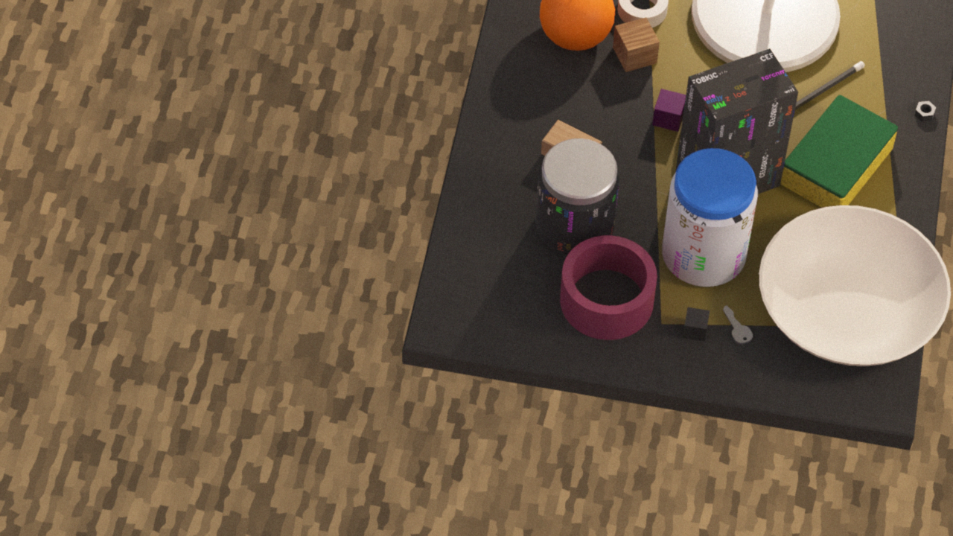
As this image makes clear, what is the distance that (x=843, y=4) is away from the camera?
2850 mm

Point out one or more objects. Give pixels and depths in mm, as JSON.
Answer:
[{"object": "box", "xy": [741, 114], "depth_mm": 2561}]

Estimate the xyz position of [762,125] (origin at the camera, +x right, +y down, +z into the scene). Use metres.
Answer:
(0.290, -0.145, 2.594)

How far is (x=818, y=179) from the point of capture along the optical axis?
2666 mm

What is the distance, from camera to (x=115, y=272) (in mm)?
3592

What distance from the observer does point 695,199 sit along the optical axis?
99.72 inches

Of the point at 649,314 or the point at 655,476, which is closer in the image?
the point at 649,314

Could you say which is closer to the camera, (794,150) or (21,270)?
(794,150)

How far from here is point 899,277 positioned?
263.4cm

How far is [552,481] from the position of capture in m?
3.415

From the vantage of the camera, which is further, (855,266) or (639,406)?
(639,406)

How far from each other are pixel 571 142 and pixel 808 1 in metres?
0.389

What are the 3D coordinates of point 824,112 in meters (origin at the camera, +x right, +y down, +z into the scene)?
(0.370, -0.166, 2.716)

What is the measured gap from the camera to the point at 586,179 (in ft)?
8.463

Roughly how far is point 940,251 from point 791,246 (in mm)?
1055

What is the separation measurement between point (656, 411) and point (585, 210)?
0.942 meters

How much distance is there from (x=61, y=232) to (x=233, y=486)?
48.8cm

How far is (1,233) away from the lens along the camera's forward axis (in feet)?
11.896
